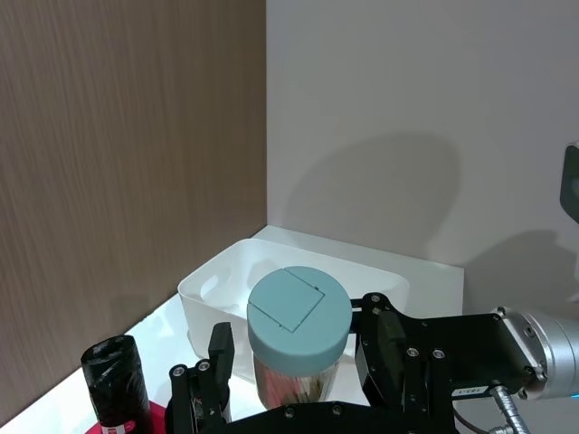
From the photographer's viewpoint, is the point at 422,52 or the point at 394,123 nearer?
the point at 422,52

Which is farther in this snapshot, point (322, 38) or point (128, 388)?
point (322, 38)

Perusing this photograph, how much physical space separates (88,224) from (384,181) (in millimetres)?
571

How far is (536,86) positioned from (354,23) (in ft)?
1.136

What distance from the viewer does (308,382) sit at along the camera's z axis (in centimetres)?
16.4

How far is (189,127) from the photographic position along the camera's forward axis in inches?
24.62

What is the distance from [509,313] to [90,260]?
49.8cm

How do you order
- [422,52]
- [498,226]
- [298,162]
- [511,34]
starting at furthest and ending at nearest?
[298,162] > [498,226] > [422,52] > [511,34]

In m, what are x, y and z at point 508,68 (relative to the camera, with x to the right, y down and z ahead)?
(0.379, -0.250, 0.613)

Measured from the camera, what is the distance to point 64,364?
487 millimetres

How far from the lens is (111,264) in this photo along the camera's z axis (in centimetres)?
53.0

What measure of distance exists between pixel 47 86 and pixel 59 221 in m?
0.162

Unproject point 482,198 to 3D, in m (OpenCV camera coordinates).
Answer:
(0.381, -0.027, 0.703)

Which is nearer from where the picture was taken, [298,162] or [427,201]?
[427,201]

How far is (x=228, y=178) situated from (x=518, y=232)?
59.7cm

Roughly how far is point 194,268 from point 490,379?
0.601 m

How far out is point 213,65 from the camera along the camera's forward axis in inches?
25.54

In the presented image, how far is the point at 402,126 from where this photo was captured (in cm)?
72.2

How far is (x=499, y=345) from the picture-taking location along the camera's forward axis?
0.213m

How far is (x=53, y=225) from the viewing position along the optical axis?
439 millimetres

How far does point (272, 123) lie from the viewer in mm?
855

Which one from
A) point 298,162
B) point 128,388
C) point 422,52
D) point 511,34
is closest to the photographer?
point 128,388

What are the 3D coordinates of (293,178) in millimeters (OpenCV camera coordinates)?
(7, -82, 878)
